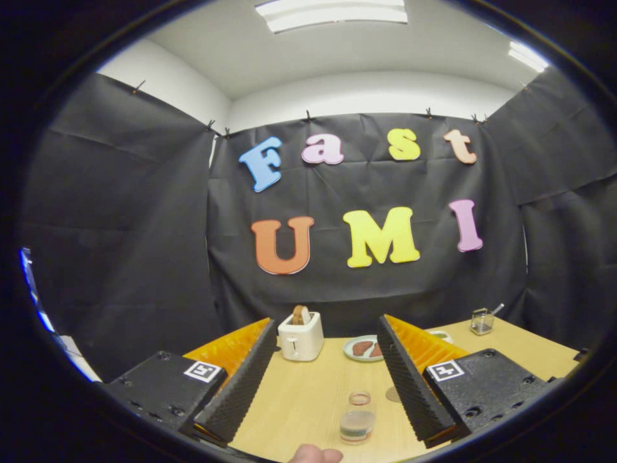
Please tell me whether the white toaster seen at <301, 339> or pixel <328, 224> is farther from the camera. Pixel <328, 224>.
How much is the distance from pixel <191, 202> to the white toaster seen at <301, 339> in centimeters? ~88.9 cm.
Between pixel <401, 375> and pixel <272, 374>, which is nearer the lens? Pixel <401, 375>.
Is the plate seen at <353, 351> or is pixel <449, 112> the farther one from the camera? Pixel <449, 112>.
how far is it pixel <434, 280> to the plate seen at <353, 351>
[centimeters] ~54.5 cm.
